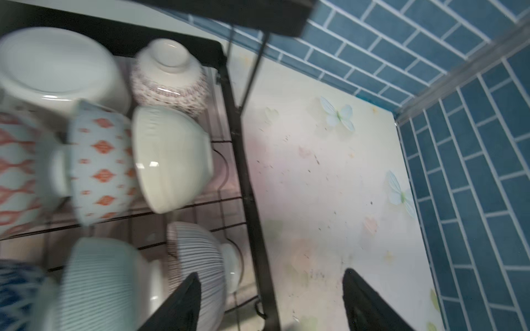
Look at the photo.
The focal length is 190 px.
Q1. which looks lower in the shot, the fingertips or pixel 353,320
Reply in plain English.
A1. In the shot, pixel 353,320 appears lower than the fingertips.

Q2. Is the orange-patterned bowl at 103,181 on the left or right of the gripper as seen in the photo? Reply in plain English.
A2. With the gripper as reference, the orange-patterned bowl at 103,181 sits to the left.

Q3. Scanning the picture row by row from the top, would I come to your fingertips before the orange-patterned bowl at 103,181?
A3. No.

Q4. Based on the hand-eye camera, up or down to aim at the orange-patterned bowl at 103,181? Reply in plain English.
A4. In image space, the end effector points at the orange-patterned bowl at 103,181 after moving up.

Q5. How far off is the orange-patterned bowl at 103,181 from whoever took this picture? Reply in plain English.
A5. The camera sees the orange-patterned bowl at 103,181 at a depth of 0.152 metres.

